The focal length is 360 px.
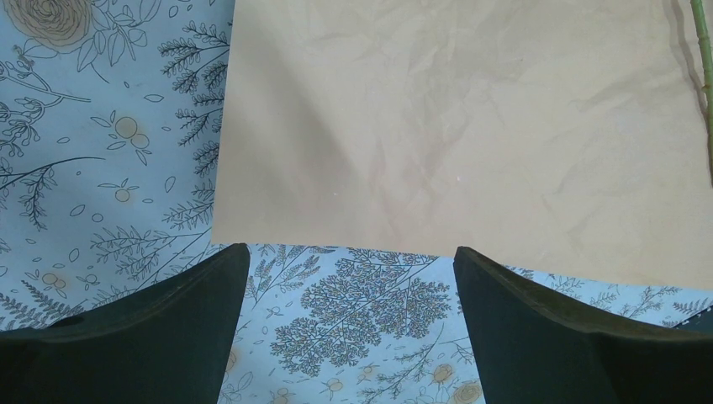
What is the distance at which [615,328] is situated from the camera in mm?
67

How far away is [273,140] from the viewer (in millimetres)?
220

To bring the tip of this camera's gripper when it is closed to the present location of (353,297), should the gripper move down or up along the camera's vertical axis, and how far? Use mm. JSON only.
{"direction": "down", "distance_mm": 50}

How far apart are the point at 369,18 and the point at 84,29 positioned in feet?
0.494

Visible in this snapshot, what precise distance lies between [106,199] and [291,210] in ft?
0.368

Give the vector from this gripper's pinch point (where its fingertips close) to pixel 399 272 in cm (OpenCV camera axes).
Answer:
(3.3, 3.1, 12.0)

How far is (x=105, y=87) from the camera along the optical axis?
19.7cm

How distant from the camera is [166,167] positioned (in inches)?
8.56

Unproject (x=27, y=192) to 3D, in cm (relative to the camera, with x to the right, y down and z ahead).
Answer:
(-19.5, -0.8, 21.1)

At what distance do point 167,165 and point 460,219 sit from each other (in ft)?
0.641

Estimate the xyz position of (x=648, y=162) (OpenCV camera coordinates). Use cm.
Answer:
(21.4, -3.1, 26.3)

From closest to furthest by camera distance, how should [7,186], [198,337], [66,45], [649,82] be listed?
[198,337] → [66,45] → [7,186] → [649,82]

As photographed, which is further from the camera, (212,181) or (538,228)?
(538,228)

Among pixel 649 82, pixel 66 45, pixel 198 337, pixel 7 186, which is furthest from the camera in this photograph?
pixel 649 82

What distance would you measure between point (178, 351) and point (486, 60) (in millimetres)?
219

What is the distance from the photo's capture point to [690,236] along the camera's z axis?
296 mm

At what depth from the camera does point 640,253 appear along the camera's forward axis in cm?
29.5

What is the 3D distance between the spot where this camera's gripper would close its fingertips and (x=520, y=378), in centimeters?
7.7

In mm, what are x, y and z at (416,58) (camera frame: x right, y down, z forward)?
(35, -87, 214)

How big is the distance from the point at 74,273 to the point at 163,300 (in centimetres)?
20.3

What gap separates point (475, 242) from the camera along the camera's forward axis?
267mm

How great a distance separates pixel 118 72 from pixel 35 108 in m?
0.050

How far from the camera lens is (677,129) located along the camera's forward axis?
25.6 cm

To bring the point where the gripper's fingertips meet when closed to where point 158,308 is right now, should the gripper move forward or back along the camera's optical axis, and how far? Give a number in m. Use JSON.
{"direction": "back", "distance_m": 0.067}

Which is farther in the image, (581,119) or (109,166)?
(581,119)

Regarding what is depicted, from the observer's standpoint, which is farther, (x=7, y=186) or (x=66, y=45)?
(x=7, y=186)

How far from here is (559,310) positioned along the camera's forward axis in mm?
81
